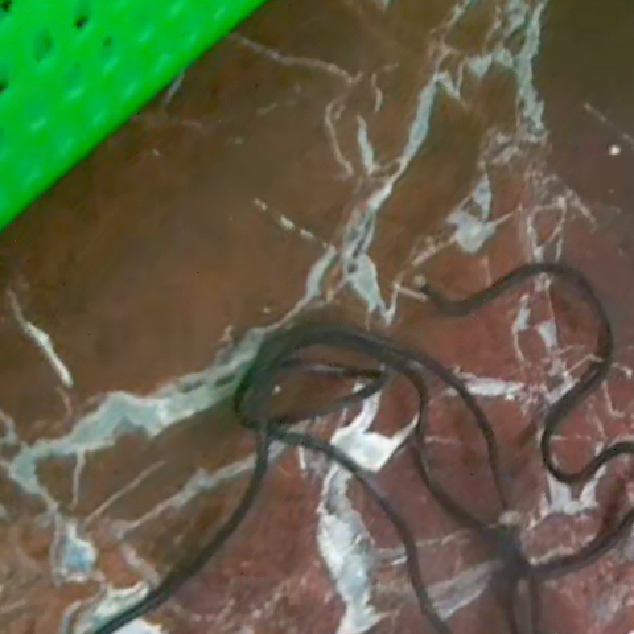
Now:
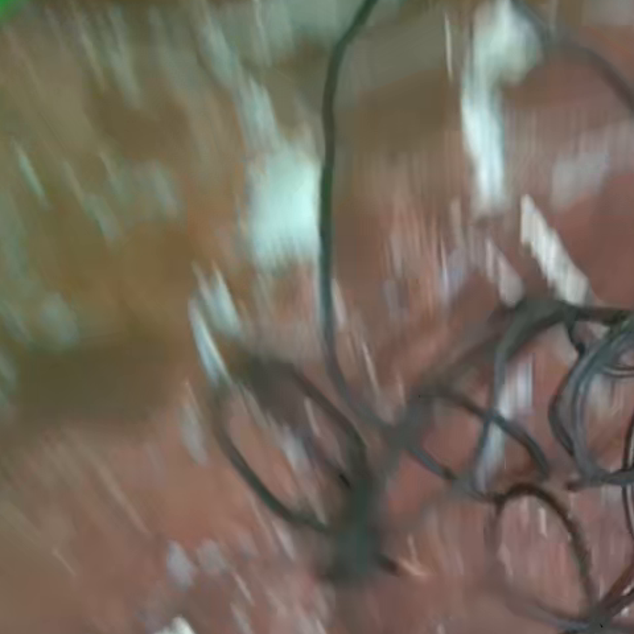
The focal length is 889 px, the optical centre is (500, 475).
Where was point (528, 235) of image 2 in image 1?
out of view
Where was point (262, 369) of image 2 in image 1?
out of view
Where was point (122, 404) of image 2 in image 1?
out of view
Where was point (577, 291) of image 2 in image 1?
out of view
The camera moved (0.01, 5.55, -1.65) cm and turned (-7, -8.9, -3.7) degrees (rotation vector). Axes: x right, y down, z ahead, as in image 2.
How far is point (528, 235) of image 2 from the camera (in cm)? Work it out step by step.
Match in image 1: out of view, so can't triangulate
Estimated depth ≈ 16.7 cm
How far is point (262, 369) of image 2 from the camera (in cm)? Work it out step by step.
Match in image 1: out of view, so can't triangulate
Estimated depth ≈ 16.2 cm
